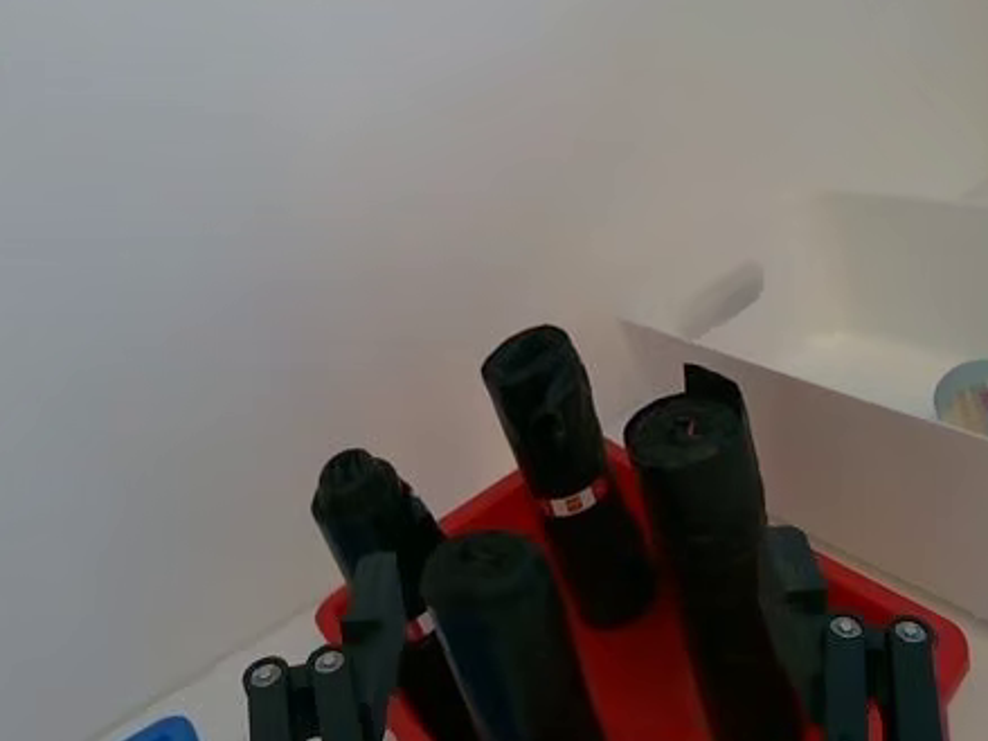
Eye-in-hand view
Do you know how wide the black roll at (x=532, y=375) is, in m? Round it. 0.04 m
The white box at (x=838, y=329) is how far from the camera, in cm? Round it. 64 cm
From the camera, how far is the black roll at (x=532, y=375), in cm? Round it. 39 cm
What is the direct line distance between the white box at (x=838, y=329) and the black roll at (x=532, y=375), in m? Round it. 0.33 m
